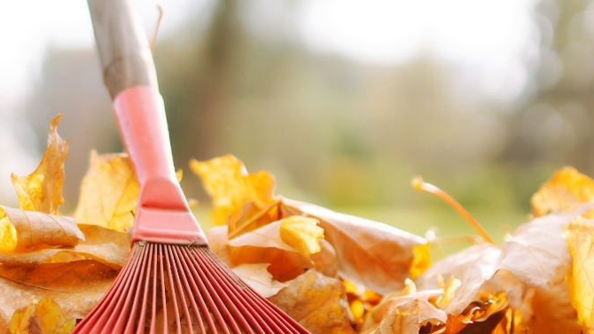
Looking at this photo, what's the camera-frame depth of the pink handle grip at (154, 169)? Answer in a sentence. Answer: The depth of the pink handle grip at (154, 169) is 708 mm.
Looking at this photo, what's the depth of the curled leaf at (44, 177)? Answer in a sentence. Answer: The depth of the curled leaf at (44, 177) is 702 mm.
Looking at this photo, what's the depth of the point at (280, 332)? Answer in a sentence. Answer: The depth of the point at (280, 332) is 632 mm.
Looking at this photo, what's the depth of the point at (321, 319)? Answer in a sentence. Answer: The depth of the point at (321, 319) is 694 mm.
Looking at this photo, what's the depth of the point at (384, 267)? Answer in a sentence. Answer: The depth of the point at (384, 267) is 770 mm.
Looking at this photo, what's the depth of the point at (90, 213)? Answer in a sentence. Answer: The depth of the point at (90, 213) is 757 mm.
